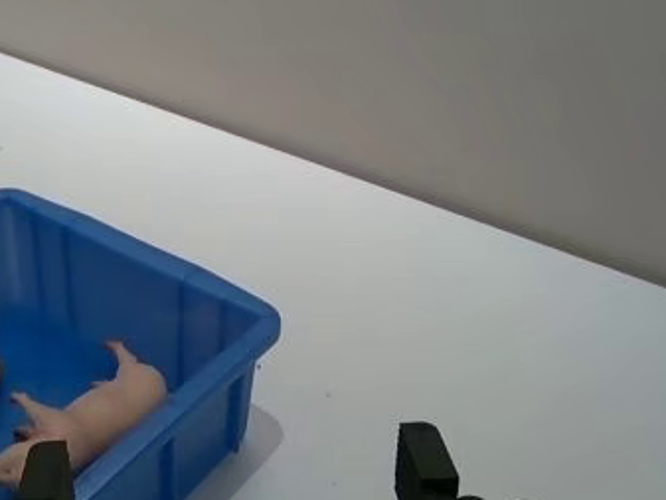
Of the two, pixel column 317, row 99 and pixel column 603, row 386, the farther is pixel column 317, row 99.
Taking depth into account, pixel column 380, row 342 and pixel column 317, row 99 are 22.8 cm apart.
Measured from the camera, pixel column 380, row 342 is 44.5 cm away.
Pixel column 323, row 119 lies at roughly 60.2 cm from the camera.
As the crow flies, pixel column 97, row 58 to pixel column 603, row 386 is 49.4 cm.
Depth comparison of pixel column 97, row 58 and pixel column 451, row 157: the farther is pixel column 97, row 58.
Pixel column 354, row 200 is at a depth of 57.0 cm.
